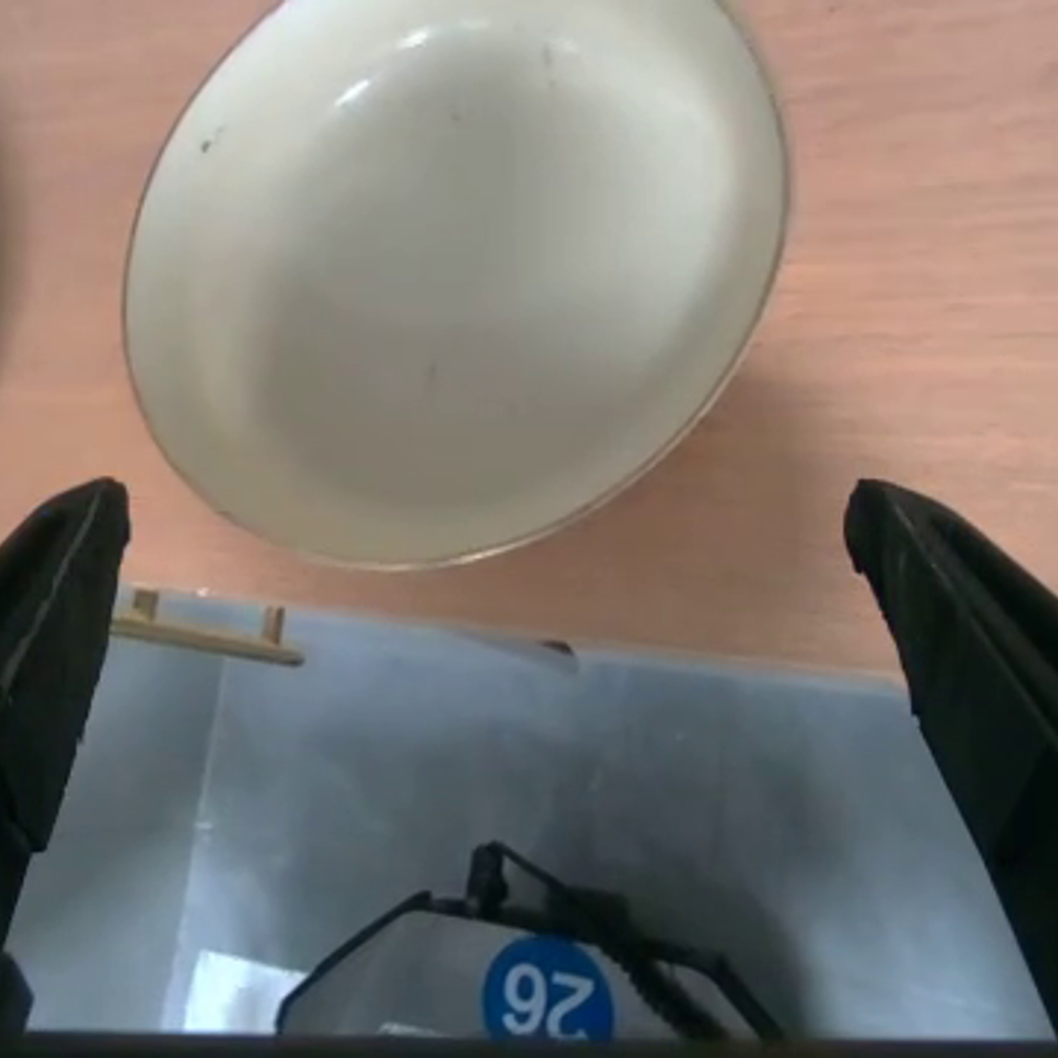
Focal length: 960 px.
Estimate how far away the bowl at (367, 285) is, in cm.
20.3
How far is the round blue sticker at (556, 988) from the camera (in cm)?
71.0
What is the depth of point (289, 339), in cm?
23.3
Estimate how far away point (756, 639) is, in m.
0.186
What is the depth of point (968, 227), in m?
0.184
